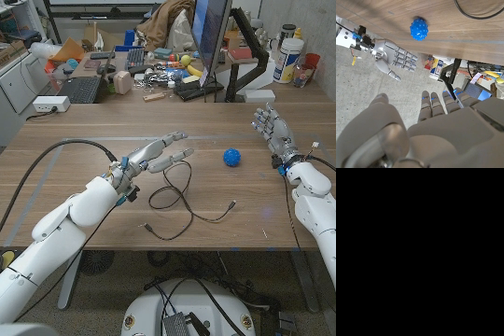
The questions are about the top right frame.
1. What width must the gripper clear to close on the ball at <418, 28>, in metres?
0.052 metres.
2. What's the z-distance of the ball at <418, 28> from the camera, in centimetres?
32.4 centimetres.
